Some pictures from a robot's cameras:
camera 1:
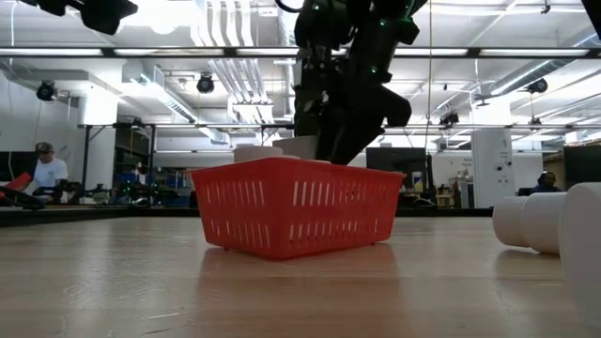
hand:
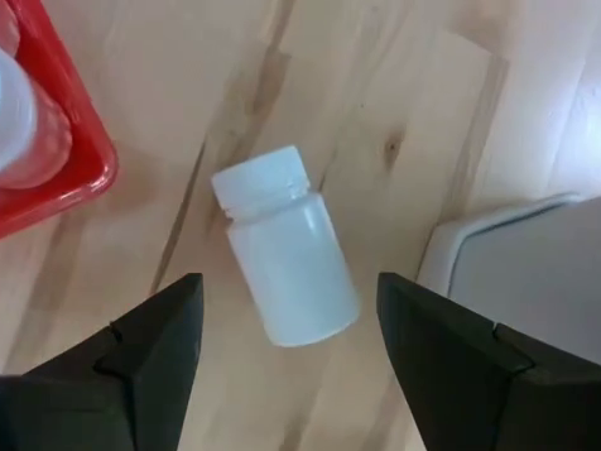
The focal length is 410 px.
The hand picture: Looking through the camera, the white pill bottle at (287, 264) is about 147 millimeters away.
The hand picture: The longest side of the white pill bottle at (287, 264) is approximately 70 millimeters.
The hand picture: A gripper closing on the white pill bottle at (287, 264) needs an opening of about 37 millimeters.
